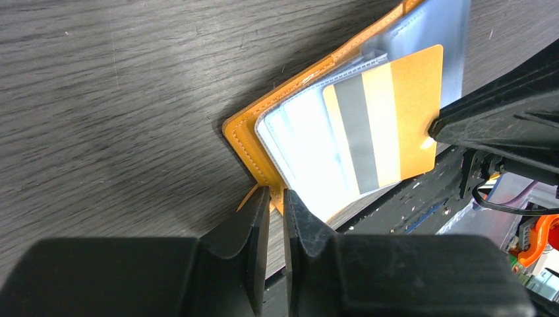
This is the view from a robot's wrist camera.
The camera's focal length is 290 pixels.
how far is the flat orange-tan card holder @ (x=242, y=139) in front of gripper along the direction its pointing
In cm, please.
0.7
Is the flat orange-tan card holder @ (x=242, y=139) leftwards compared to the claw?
Yes.
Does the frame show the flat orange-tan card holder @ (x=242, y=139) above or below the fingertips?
Above.
